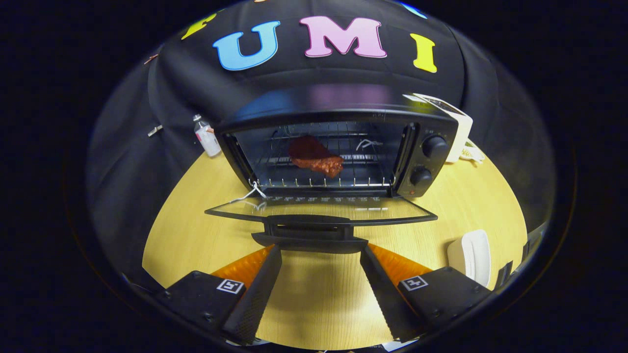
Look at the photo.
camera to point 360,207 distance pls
approximately 27.5 centimeters
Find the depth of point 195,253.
approximately 23.1 centimeters
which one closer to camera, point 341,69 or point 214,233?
point 214,233
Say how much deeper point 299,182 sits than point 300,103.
approximately 11.0 centimeters
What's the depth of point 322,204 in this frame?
approximately 29.1 centimeters
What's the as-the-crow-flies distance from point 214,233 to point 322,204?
approximately 23.3 centimeters
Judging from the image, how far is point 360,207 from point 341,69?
approximately 64.2 centimeters
